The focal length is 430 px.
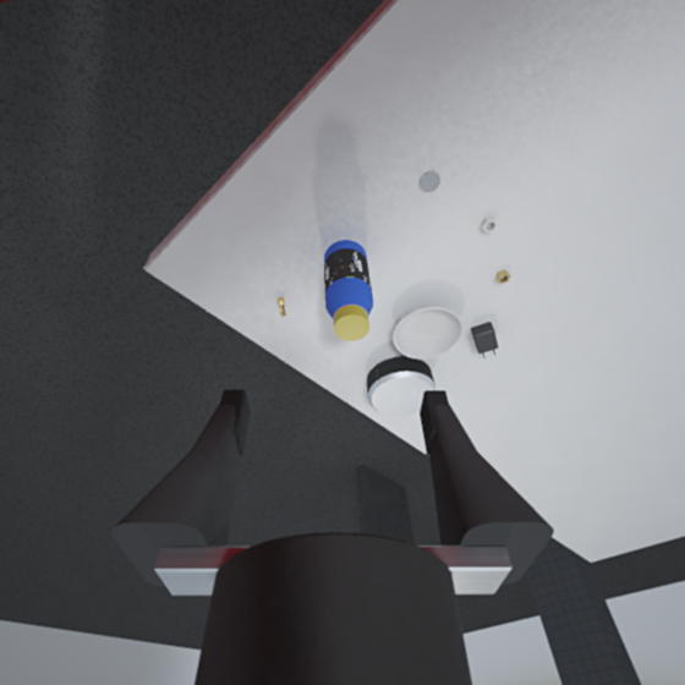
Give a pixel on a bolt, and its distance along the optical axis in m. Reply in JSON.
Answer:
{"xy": [281, 306], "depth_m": 0.464}

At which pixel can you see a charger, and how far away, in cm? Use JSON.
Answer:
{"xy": [485, 338], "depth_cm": 49.8}

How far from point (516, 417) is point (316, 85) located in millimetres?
518

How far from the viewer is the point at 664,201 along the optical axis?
1.335 ft

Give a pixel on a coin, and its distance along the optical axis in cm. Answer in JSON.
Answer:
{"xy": [429, 181], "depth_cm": 38.1}

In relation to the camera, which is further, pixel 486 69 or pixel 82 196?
pixel 82 196

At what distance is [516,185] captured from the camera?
0.389 m

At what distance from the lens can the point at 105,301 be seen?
1308 millimetres

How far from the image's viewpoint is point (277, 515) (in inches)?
93.42

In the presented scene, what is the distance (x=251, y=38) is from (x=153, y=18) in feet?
0.611

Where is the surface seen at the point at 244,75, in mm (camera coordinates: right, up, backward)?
(-207, 562, -914)

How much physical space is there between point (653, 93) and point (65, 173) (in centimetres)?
116.1

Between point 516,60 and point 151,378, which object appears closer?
point 516,60

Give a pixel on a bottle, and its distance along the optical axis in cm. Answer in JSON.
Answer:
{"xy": [348, 289], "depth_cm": 36.6}

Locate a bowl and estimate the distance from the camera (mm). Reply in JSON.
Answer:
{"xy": [428, 332], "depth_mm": 505}

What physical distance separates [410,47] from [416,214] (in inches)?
5.22

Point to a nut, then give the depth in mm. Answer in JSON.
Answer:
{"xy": [489, 220], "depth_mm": 405}

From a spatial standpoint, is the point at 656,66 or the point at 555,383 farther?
the point at 555,383

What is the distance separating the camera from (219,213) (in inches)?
15.52

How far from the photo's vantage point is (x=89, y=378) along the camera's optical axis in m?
1.541

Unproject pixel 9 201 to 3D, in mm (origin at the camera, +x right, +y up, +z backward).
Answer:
(-827, 351, -1079)

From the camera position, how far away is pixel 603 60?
32.4 centimetres

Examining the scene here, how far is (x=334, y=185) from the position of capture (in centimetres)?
38.1
